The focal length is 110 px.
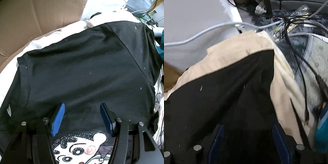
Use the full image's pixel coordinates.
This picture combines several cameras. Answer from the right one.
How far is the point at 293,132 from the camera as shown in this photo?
0.14 m

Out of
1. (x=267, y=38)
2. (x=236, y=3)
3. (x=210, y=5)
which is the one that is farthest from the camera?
(x=236, y=3)

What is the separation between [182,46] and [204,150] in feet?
0.78

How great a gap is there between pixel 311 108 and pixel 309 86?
1.79 inches

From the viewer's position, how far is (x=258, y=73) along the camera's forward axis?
168 mm

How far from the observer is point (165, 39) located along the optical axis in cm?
17.8

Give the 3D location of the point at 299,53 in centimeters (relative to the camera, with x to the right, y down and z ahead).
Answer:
(12.2, -6.9, 23.5)

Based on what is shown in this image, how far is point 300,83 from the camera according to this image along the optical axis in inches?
8.33

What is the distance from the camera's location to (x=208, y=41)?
0.789 feet

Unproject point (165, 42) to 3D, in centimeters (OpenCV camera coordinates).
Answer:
(-17.2, -9.2, 18.4)

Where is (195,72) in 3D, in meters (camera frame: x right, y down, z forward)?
(-0.112, -0.024, 0.230)

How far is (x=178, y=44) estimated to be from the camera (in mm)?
186

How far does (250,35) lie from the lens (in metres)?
0.22

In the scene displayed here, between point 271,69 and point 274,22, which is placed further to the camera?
point 274,22

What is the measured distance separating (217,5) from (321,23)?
0.30 meters

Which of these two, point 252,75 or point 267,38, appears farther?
point 267,38

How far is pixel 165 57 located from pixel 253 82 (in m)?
0.24

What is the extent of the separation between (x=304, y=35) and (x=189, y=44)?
289 millimetres

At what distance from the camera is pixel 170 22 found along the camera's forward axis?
6.03 inches

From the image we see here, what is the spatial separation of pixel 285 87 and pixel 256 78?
0.158 feet

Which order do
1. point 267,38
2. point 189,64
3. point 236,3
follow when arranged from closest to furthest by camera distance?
point 267,38, point 189,64, point 236,3

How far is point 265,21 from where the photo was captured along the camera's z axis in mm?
315

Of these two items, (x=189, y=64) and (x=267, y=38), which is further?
(x=189, y=64)
